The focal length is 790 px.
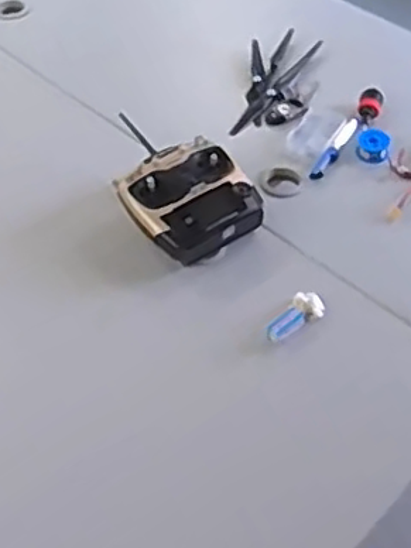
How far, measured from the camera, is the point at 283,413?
95.2 cm

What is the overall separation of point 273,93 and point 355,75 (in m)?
0.158

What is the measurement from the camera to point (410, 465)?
880 millimetres

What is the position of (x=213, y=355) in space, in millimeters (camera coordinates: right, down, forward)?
(12, 103, 1036)

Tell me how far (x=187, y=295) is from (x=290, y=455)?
0.913 ft

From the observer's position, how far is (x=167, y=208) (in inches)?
43.61

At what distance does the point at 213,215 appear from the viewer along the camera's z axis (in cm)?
110.3

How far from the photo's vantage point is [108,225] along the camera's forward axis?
3.812 feet

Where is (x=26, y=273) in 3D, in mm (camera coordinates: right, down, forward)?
(-259, -3, 1170)

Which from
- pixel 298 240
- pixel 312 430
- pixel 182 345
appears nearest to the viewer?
pixel 312 430

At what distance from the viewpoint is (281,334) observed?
102.8 cm

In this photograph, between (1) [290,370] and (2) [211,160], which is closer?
(1) [290,370]

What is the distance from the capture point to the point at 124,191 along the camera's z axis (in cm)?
112.6

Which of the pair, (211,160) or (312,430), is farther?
(211,160)

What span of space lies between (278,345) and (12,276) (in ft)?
1.358

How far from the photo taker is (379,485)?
2.842 feet

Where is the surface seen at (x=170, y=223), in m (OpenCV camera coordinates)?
(-0.048, -0.071, 1.098)

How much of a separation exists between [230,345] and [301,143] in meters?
0.405

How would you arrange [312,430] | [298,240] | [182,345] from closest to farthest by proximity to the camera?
[312,430]
[182,345]
[298,240]

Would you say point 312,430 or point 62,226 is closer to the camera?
point 312,430

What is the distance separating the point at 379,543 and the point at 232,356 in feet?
2.807

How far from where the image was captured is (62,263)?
3.820 feet

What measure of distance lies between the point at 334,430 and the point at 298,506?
0.095 m
